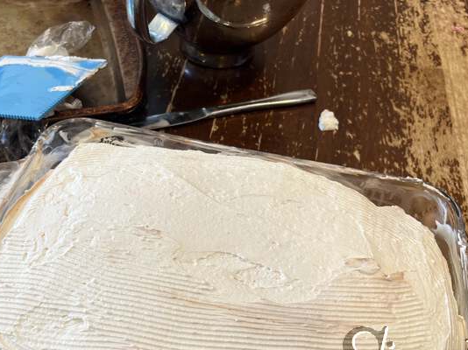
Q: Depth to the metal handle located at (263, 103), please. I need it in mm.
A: Around 597 millimetres.
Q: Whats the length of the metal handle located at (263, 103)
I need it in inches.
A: I'd guess 3.9 inches.
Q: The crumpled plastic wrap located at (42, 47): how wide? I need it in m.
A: 0.069 metres, roughly.
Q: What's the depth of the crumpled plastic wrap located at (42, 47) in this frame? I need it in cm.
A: Its depth is about 60.2 centimetres.
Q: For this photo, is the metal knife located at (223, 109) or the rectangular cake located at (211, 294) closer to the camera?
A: It's the rectangular cake.
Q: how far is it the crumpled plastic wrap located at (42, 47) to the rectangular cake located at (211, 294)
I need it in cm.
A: Around 32.1 centimetres, point to point.
